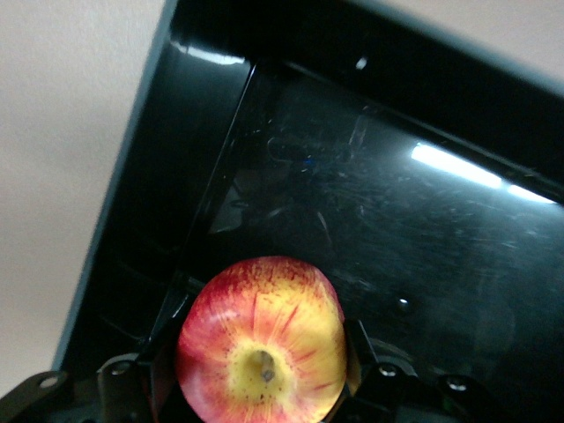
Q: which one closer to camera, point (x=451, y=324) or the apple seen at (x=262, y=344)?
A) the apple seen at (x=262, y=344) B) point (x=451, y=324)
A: A)
